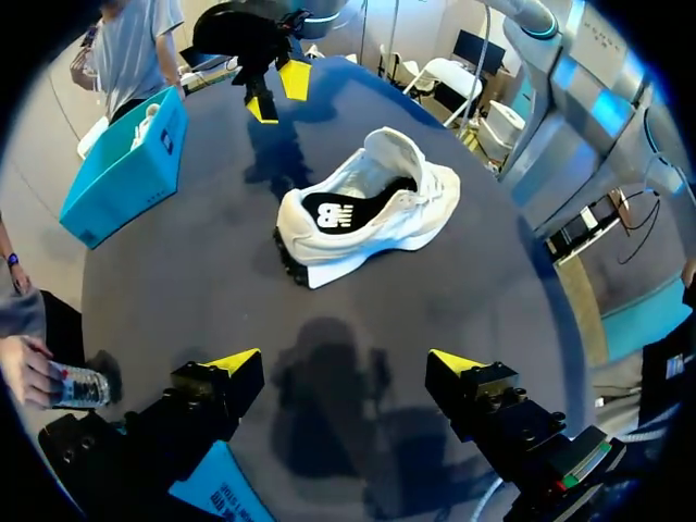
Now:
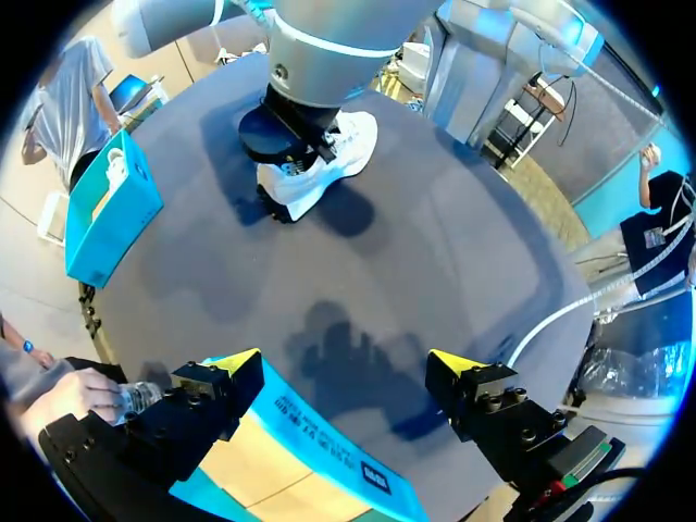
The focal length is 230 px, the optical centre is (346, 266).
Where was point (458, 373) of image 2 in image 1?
on the gripper
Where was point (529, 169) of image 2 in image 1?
[573, 269]
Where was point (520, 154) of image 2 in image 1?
[571, 254]
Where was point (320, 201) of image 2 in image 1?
[353, 273]
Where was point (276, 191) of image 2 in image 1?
[297, 248]
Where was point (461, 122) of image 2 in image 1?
[534, 211]
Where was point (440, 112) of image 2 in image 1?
[519, 193]
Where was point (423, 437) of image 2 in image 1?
out of view
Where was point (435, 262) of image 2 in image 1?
hidden
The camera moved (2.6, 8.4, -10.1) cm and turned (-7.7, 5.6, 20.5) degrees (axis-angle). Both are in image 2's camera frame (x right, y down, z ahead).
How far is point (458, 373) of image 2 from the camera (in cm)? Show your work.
Match in image 1: it moves with the camera, so can't triangulate
Depth ≈ 7.7 cm
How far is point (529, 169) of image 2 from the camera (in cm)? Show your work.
Match in image 1: (573, 269)
Lens distortion: too large to triangulate
Depth ≈ 146.9 cm
